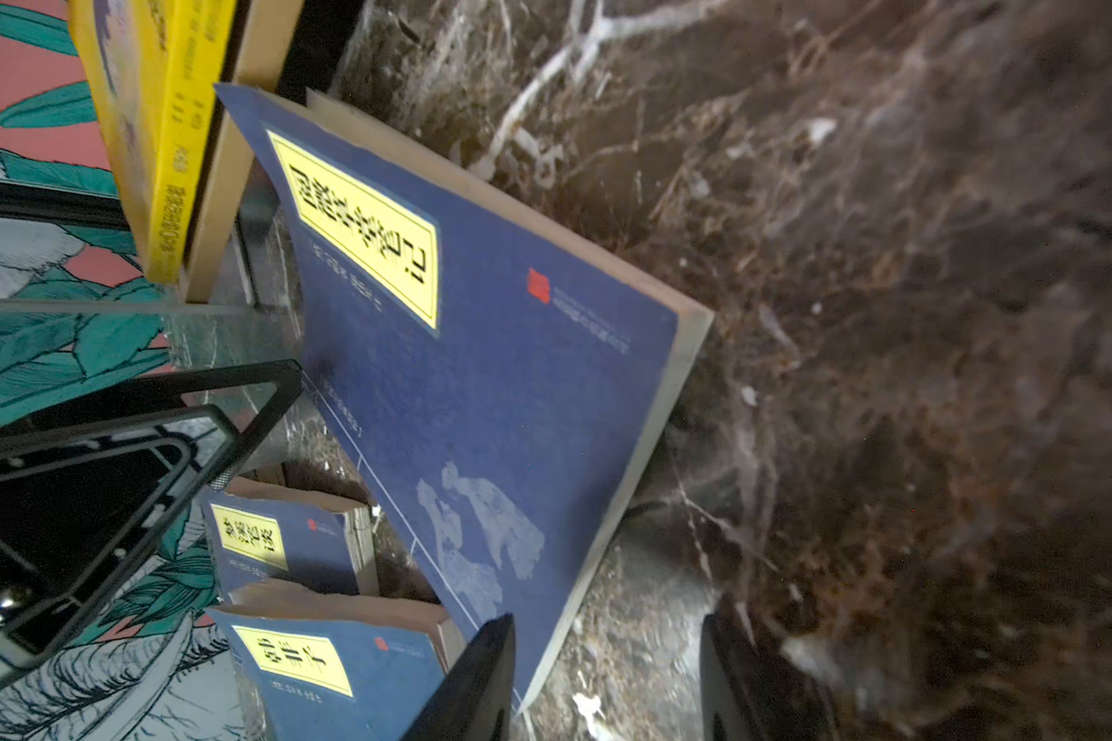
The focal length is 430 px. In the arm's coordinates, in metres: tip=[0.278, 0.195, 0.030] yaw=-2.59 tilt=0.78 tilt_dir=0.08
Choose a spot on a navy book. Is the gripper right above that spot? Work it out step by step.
Navy book: at (345, 663)
Where the gripper would land: (648, 597)
Gap right in the image ≈ -0.149 m
Gap up in the image ≈ -0.078 m
Image right, in the arm's axes = (cos(yaw), sin(yaw)) = (cos(-2.59), sin(-2.59)) = (-0.852, -0.524)
Image up, in the arm's axes = (-sin(yaw), cos(yaw)) = (0.524, -0.852)
Move = gap right × image right + gap up × image up = -0.149 × (-0.852, -0.524) + (-0.078) × (0.524, -0.852) = (0.086, 0.145) m
Target = tip + move = (0.278, 0.195) + (0.086, 0.145) = (0.364, 0.340) m
Length of the move = √(0.086² + 0.145²) = 0.169 m
Lined up (within 0.02 m)? 0.169 ≥ 0.02, so no
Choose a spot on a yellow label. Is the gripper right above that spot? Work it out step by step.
Yellow label: at (388, 240)
Where the gripper would land: (648, 597)
Gap right in the image ≈ -0.083 m
Gap up in the image ≈ 0.089 m
Image right, in the arm's axes = (cos(yaw), sin(yaw)) = (cos(-2.59), sin(-2.59)) = (-0.852, -0.524)
Image up, in the arm's axes = (-sin(yaw), cos(yaw)) = (0.524, -0.852)
Move = gap right × image right + gap up × image up = -0.083 × (-0.852, -0.524) + 0.089 × (0.524, -0.852) = (0.117, -0.032) m
Target = tip + move = (0.278, 0.195) + (0.117, -0.032) = (0.395, 0.163) m
Length of the move = √(0.117² + (-0.032)²) = 0.121 m
Lined up (within 0.02 m)? 0.121 ≥ 0.02, so no
